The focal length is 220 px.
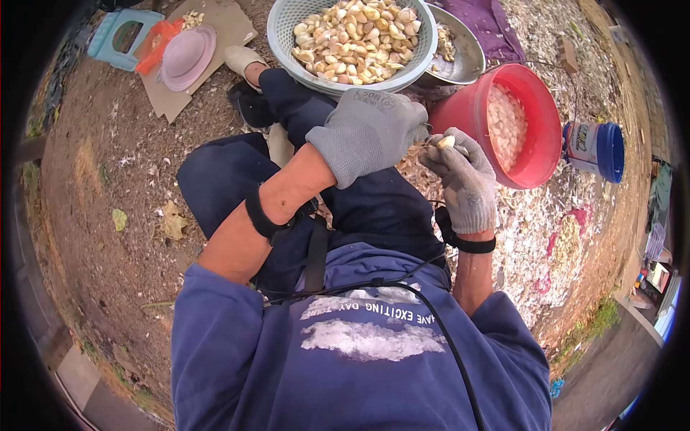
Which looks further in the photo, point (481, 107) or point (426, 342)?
point (481, 107)

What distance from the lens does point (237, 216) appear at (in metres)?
0.227

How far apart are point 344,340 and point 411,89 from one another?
73.8 centimetres

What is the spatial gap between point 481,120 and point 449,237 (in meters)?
0.260

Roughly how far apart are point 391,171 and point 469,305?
28.9cm

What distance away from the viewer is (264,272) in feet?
1.122

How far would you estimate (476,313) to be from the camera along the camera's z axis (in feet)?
1.031

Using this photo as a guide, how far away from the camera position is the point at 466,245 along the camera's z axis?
0.307m

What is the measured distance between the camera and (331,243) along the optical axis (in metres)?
0.398

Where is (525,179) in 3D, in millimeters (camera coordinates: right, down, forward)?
(479, -111, 456)

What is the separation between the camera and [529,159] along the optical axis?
18.60 inches

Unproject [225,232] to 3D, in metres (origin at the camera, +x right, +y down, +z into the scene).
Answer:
(-0.141, 0.015, 0.225)

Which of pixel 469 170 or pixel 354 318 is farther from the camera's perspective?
pixel 469 170

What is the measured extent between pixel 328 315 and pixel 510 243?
103.1 centimetres

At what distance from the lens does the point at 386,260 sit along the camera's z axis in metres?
0.367

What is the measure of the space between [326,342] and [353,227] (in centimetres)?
24.5

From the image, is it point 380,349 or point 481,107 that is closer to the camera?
point 380,349

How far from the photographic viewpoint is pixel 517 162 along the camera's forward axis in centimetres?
50.1

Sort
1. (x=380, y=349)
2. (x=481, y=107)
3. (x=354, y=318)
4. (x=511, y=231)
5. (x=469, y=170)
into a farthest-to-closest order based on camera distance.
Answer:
(x=511, y=231) > (x=481, y=107) > (x=469, y=170) > (x=354, y=318) > (x=380, y=349)

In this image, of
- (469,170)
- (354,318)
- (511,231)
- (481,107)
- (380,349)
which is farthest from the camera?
(511,231)

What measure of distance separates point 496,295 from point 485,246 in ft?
0.319

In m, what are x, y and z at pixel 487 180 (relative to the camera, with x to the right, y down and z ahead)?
(0.192, -0.055, 0.263)

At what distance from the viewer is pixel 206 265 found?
0.769 ft
